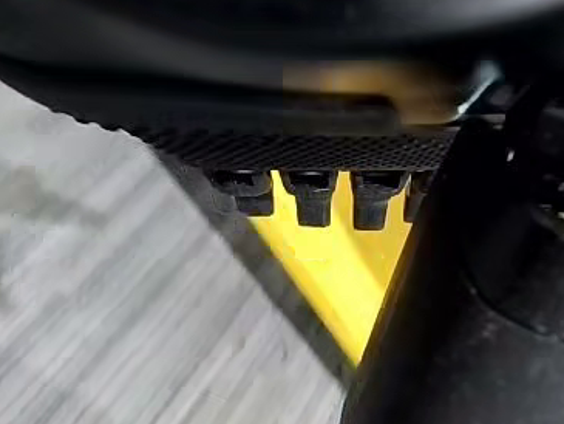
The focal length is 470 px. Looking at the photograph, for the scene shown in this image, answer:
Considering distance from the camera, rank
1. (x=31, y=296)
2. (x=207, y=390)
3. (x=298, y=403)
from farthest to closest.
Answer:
(x=298, y=403) → (x=207, y=390) → (x=31, y=296)

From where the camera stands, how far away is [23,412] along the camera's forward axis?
58.3cm

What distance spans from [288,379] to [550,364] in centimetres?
85.5

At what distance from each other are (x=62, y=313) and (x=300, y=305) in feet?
1.344

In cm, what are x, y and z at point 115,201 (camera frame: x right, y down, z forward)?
(-22.0, -1.1, 67.5)

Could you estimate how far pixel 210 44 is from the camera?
5.5 cm

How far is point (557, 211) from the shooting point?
0.185 ft

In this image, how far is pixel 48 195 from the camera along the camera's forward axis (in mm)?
622

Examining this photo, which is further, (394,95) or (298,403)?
(298,403)

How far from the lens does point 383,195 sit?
150 mm

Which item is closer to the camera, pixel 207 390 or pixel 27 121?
pixel 27 121

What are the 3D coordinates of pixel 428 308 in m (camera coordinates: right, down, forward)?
(0.022, 0.015, 0.067)

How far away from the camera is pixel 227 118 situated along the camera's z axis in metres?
0.065

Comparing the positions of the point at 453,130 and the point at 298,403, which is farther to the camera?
the point at 298,403

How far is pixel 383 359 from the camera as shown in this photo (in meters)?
0.076

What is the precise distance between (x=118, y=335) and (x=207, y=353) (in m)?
0.146

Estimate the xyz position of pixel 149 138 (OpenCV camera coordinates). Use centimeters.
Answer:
(-2.2, -1.2, 8.7)

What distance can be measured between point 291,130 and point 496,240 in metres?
0.032

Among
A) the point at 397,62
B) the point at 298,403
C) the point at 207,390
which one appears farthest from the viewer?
the point at 298,403

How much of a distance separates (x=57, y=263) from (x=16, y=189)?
9.7 centimetres

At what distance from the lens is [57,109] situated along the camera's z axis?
70mm

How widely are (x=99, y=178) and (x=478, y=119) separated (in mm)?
656

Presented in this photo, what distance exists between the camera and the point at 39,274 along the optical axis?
0.608 m
